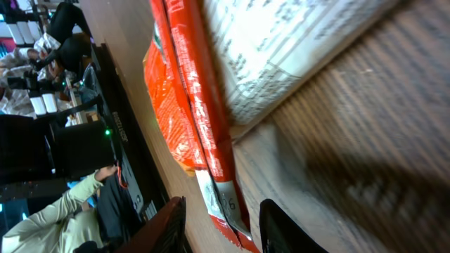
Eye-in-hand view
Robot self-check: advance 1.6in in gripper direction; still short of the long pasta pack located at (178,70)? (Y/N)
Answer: N
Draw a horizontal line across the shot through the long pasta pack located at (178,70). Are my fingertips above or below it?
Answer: below
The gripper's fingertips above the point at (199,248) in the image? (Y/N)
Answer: Y
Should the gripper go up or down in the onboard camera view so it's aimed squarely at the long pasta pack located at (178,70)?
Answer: up
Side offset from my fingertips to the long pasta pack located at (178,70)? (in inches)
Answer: 0.7 left
